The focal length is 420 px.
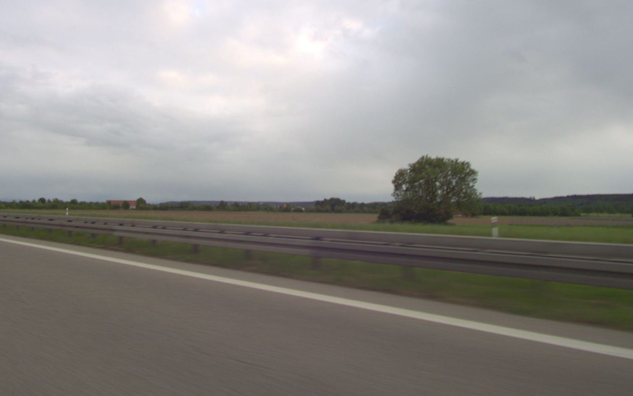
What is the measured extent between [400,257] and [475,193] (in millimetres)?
74141

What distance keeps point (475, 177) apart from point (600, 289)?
74.3 m

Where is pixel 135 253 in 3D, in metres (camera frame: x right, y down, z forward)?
(-5.02, 1.49, 11.30)

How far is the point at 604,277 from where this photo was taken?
5.54 metres

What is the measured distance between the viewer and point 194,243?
1044 cm

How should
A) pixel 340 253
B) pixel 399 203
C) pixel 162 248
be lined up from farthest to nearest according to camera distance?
pixel 399 203, pixel 162 248, pixel 340 253

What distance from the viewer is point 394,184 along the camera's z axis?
81259 millimetres

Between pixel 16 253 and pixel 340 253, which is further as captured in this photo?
pixel 16 253

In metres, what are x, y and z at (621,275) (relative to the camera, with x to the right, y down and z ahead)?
(3.71, 0.92, 5.46)

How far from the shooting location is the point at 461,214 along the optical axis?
81.4 meters

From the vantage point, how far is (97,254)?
37.3ft

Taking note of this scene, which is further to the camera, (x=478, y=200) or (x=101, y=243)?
(x=478, y=200)

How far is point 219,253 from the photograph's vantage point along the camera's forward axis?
1124cm

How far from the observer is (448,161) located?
82.1 metres

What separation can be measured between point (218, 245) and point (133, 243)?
4145 mm

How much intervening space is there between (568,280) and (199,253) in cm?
822

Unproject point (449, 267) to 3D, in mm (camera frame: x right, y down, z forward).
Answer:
(2025, 1029, 6627)

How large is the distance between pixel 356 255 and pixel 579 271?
3.31 meters

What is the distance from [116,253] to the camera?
1163 cm

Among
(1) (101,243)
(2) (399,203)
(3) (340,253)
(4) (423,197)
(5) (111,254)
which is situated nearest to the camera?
(3) (340,253)

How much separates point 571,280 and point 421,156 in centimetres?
7530

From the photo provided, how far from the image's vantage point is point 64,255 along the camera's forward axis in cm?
1108

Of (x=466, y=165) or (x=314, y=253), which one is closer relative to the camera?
(x=314, y=253)
